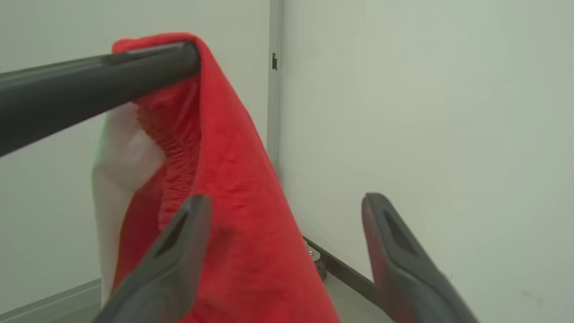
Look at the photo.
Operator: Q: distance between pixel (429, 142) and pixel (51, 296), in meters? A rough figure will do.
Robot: Around 0.78 meters.
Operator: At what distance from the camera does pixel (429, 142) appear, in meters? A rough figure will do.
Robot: Around 0.67 meters.
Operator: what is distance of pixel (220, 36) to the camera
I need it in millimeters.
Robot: Around 816 millimeters.
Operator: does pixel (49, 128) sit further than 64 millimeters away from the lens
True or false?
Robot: True.
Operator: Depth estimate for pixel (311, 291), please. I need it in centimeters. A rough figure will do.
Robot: Around 15 centimeters.
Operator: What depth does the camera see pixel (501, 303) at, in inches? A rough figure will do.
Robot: Around 24 inches.
